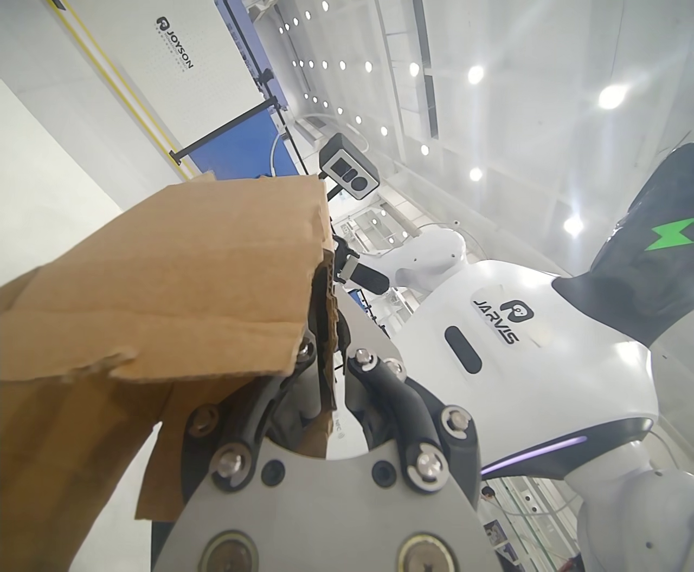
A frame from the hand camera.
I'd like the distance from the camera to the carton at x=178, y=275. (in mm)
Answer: It's about 75 mm away.
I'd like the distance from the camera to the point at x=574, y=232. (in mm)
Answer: It's about 3643 mm away.
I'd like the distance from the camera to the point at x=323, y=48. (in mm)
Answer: It's about 5426 mm away.
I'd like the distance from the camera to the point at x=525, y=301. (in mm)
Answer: It's about 308 mm away.
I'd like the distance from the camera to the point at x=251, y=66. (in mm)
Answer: It's about 2312 mm away.
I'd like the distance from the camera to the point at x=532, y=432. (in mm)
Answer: It's about 261 mm away.
